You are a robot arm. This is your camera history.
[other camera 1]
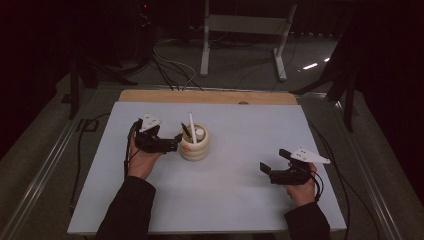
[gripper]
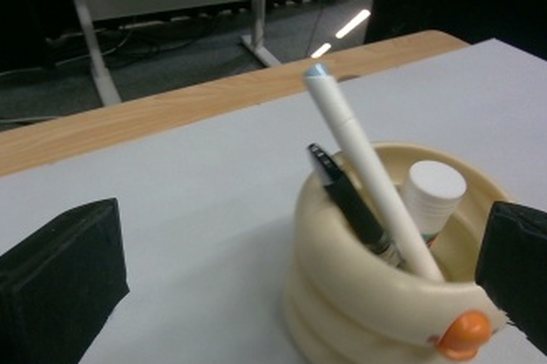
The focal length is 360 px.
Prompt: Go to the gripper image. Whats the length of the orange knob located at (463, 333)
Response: approximately 0.020 meters

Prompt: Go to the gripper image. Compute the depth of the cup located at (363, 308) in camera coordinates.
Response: approximately 0.135 meters

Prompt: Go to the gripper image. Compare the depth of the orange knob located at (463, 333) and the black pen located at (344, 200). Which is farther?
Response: the black pen

